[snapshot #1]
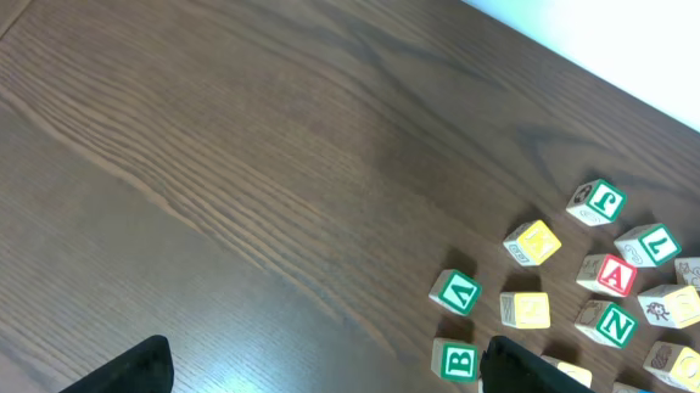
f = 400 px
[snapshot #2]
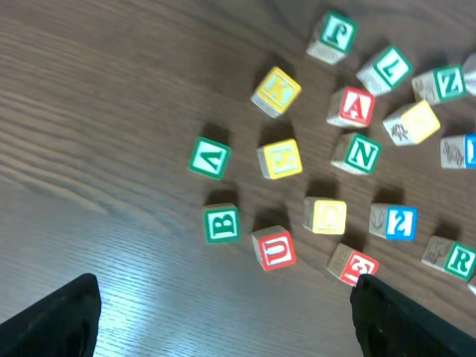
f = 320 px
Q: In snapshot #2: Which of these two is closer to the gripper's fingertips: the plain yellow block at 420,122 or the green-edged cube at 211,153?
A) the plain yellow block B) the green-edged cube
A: B) the green-edged cube
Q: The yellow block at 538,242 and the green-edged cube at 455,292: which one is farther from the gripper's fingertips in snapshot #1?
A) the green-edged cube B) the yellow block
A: B) the yellow block
